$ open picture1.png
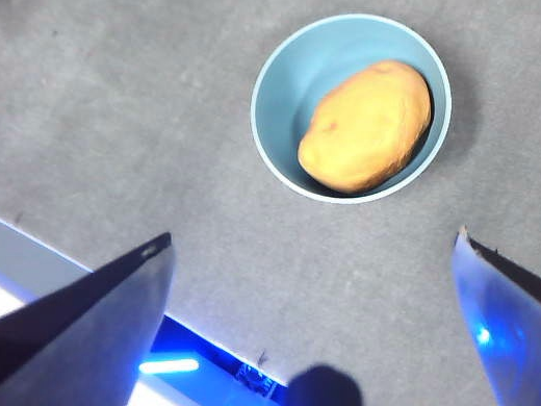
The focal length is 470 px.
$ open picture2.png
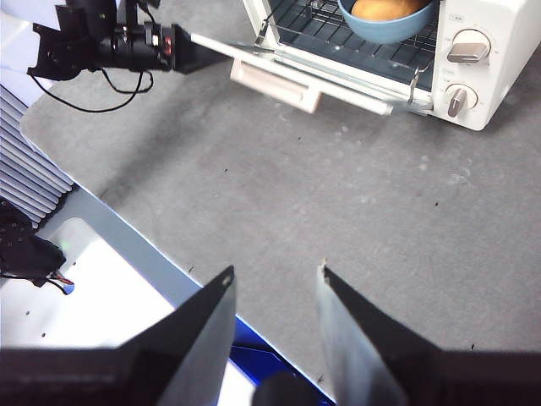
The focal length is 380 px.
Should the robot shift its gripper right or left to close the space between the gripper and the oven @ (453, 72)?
right
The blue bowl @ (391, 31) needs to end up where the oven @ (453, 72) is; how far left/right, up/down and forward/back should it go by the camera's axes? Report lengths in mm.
right 64 millimeters, down 49 millimeters, back 11 millimeters
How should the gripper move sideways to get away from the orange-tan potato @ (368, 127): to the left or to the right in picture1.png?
left
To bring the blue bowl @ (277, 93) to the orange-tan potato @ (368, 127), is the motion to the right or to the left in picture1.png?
right
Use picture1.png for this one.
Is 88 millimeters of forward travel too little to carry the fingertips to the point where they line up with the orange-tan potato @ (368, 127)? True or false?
true
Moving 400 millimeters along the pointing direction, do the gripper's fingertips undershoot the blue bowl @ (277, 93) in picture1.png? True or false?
false
